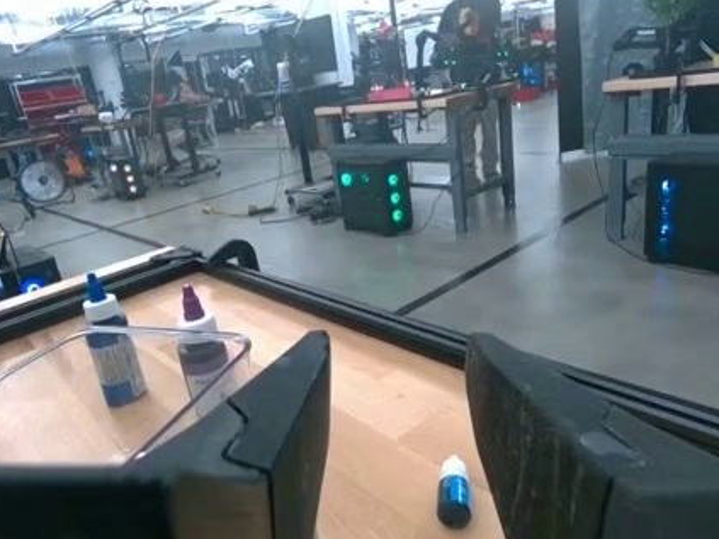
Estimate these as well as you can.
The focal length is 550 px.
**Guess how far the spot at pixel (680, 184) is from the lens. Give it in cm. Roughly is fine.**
Around 238 cm.

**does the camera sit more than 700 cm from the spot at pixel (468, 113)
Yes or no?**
no

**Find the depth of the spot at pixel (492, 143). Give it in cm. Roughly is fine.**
The spot at pixel (492, 143) sits about 360 cm away.

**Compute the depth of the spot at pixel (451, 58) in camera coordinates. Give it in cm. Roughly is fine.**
338 cm, roughly.

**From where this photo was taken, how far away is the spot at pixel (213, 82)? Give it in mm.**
Estimated at 4981 mm.

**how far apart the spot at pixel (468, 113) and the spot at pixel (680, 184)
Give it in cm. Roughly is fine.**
Somewhere around 138 cm.

